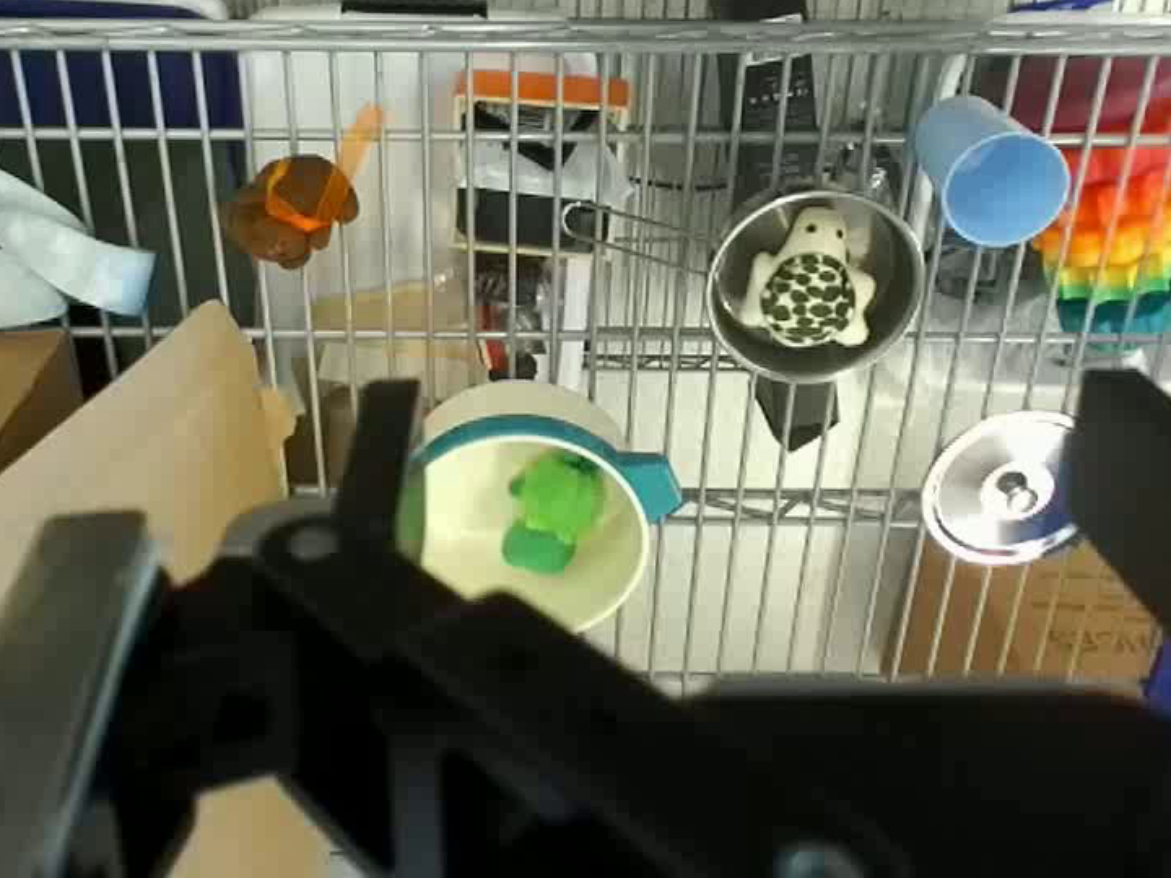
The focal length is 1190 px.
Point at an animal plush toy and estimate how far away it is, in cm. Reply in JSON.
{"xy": [814, 290], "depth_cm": 57.0}
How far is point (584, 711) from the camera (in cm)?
8.5
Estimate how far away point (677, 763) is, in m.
0.078
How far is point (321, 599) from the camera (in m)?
0.107
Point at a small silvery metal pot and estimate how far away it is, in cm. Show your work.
Position in the image: (905, 277)
Opposite edges: (740, 205), (751, 369)
Span in the image = sqrt((751 - 740)**2 + (369 - 205)**2) = 164 px
Real span ~ 7.9 cm
Depth = focal length * real span / span in the image = 1190 * 7.9 / 164 = 57.3 cm
